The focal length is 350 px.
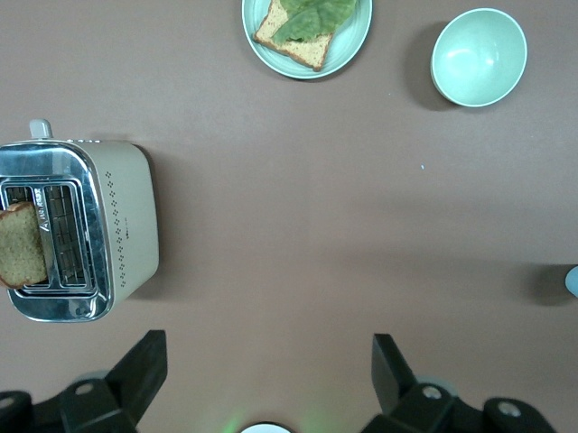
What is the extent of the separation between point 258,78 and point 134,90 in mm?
213

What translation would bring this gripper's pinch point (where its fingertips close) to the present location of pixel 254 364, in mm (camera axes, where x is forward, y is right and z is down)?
(524, -64, 223)

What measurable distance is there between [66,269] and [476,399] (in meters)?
0.760

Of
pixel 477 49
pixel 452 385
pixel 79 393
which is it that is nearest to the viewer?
pixel 79 393

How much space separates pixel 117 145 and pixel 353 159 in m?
0.383

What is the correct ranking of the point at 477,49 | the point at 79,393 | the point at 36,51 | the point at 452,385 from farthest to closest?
the point at 452,385 > the point at 36,51 > the point at 477,49 > the point at 79,393

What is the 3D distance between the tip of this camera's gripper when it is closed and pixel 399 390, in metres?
0.068

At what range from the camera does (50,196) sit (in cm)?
46.1

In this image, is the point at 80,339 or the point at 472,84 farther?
the point at 80,339

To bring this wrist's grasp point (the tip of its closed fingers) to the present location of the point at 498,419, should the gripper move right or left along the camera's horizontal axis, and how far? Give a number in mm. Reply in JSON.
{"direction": "right", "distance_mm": 66}

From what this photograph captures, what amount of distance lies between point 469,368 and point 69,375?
2.628 ft

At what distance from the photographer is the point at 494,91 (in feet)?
1.743

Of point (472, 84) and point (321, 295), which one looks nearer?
point (472, 84)

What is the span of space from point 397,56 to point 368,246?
32.0cm

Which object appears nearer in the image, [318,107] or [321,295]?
[318,107]

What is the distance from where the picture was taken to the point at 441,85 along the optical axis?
1.767ft

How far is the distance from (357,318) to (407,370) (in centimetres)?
55.7

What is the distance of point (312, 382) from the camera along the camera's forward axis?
0.689 m

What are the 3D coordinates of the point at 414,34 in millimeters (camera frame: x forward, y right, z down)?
(550, 195, -294)

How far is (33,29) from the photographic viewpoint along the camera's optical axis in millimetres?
574

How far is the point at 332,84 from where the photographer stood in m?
0.571

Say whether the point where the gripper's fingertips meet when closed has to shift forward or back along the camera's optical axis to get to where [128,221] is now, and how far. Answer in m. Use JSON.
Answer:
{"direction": "forward", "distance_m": 0.357}

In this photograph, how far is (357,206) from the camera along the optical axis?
24.09 inches

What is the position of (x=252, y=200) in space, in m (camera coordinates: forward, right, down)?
(0.619, -0.069, -0.035)

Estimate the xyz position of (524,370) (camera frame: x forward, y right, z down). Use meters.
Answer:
(0.662, 0.444, 0.287)

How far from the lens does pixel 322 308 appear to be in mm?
656

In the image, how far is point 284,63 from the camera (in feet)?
1.832
